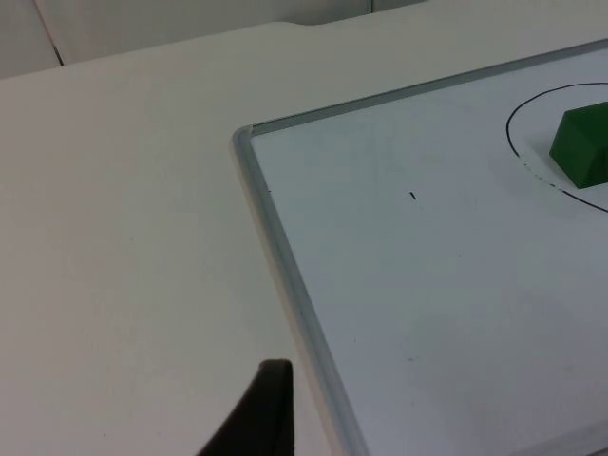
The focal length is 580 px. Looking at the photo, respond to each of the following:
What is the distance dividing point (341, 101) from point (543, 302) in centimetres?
30.2

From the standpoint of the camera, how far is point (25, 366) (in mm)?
430

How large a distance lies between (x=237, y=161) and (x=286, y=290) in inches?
6.47

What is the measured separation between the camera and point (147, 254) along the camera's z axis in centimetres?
49.5

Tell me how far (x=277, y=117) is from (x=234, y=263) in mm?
197

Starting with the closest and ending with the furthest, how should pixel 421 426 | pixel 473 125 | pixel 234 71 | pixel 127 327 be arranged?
pixel 421 426
pixel 127 327
pixel 473 125
pixel 234 71

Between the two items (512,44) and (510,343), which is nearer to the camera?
(510,343)

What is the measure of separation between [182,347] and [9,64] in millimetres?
469

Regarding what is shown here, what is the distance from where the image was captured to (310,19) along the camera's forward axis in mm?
771

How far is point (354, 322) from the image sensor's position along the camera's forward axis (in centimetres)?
43.7

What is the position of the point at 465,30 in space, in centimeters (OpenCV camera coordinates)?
(18.8, -24.7, 70.0)

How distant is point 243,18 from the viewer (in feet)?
2.43

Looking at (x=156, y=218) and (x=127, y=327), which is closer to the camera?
(x=127, y=327)

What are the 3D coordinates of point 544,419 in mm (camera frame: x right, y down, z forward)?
(153, 117, 381)

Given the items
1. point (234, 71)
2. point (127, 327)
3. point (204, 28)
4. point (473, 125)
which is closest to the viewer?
point (127, 327)

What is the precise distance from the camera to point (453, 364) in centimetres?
41.0

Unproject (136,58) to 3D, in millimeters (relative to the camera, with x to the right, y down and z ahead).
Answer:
(-204, -214, 699)

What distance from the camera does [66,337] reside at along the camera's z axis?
44.5 centimetres

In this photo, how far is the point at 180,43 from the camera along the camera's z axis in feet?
2.35

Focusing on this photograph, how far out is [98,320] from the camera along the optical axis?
17.84 inches

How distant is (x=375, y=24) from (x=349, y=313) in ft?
1.41

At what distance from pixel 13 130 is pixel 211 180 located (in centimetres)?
23.6

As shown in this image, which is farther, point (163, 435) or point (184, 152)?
point (184, 152)
